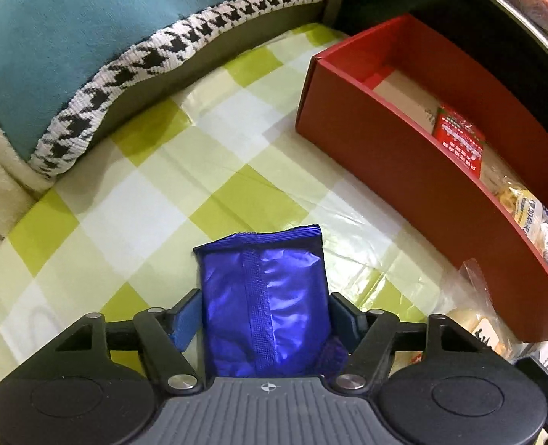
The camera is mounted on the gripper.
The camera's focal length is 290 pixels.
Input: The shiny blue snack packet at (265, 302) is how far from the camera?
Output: 13.9 cm
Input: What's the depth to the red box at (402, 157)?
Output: 15.8 cm
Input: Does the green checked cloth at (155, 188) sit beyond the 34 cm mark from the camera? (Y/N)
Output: N
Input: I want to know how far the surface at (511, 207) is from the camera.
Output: 18.2 cm
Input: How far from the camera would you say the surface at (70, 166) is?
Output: 13.0 cm
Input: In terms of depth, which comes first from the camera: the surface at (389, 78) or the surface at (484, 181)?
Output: the surface at (484, 181)
